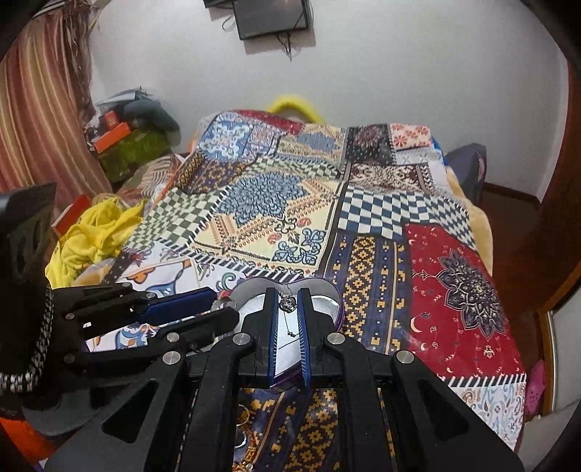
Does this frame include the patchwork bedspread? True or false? True
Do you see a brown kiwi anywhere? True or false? False
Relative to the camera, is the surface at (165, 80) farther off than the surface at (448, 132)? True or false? True
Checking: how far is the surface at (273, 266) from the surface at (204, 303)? 10.9 centimeters
